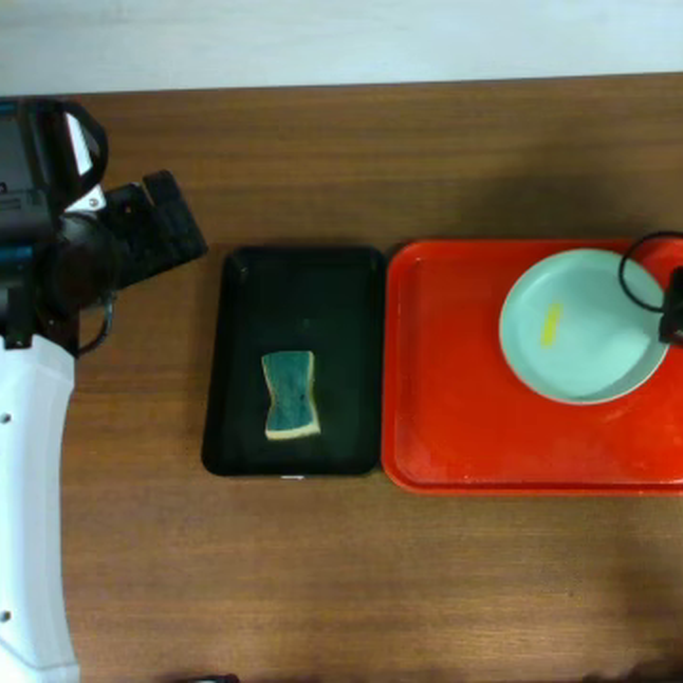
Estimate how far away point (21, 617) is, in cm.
39.6
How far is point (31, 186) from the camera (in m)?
0.484
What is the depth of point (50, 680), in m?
0.398
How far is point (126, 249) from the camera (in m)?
0.607
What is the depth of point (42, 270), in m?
0.448
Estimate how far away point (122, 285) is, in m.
0.623
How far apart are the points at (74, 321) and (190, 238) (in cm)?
17.3
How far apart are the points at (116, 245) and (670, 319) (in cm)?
49.2
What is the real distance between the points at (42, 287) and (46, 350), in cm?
3.3
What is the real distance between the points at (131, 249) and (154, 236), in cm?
1.9
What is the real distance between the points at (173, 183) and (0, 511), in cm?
30.3
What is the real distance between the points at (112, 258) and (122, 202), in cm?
5.8
